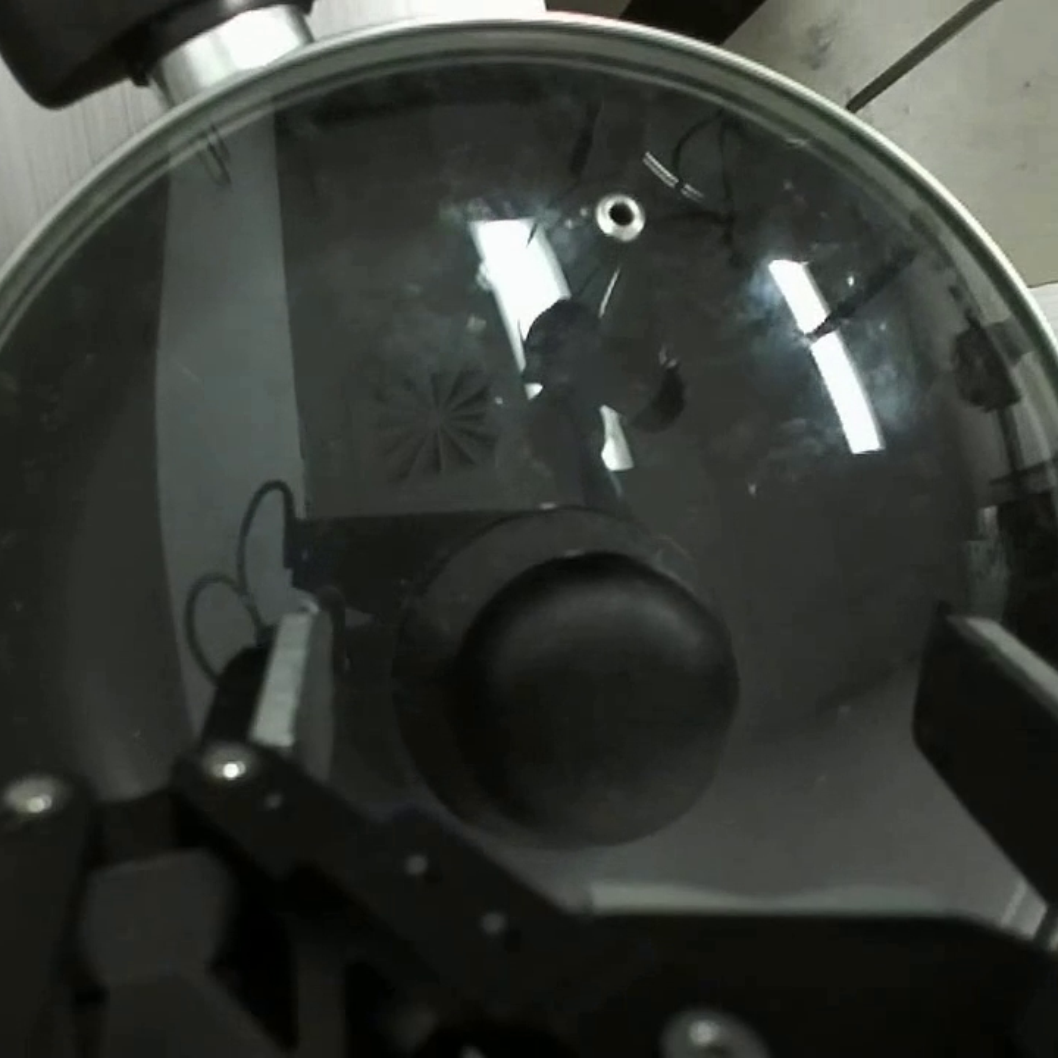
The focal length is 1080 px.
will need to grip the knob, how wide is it Approx. 0.04 meters
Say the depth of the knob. Approx. 0.17 meters
